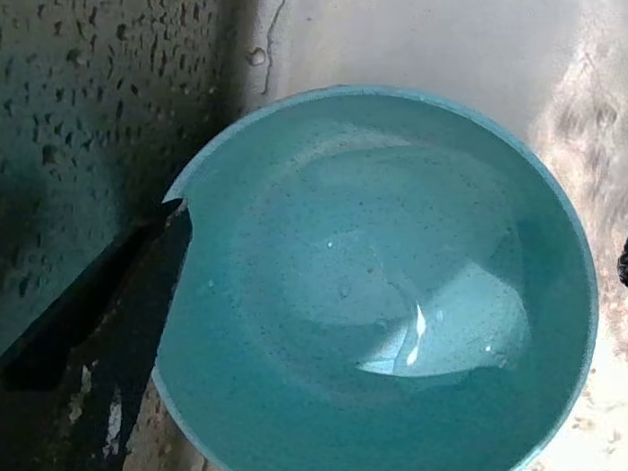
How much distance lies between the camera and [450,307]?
7.17 inches

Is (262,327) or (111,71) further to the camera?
(262,327)

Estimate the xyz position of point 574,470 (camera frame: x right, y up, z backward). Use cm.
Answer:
(9.2, -8.3, -19.5)

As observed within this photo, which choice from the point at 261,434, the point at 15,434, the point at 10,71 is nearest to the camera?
the point at 15,434

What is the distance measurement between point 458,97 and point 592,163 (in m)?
0.048

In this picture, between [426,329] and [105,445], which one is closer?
[105,445]

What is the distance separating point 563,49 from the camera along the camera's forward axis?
17.5cm

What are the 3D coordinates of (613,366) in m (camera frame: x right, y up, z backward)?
(0.102, -0.044, -0.189)

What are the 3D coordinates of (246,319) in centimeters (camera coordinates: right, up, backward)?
(-2.1, -2.6, -18.5)

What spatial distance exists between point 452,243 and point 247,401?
0.258 feet

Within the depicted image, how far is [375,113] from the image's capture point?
151 mm

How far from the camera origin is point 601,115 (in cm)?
17.6

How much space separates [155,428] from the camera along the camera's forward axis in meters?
0.185

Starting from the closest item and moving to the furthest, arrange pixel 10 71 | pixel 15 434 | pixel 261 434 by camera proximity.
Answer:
1. pixel 15 434
2. pixel 10 71
3. pixel 261 434

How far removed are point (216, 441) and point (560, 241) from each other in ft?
0.339

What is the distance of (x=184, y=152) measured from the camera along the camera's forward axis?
0.547 ft

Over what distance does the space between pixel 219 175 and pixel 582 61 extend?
11.5 cm

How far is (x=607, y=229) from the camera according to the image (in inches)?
7.17

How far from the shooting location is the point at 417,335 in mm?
184

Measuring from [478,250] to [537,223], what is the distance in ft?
0.086

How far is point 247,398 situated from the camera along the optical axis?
17.1 cm

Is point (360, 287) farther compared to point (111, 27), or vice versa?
point (360, 287)

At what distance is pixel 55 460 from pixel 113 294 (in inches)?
1.14
